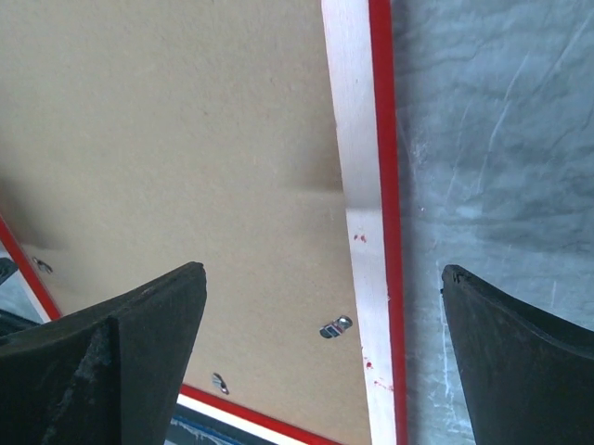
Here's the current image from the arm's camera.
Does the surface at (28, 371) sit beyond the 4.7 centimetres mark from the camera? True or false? True
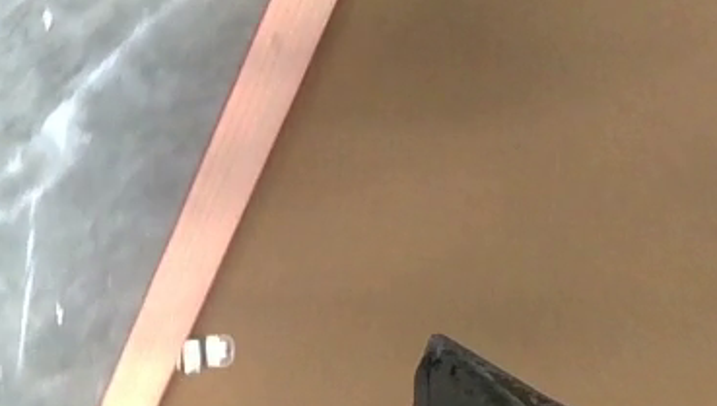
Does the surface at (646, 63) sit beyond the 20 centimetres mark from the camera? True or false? True
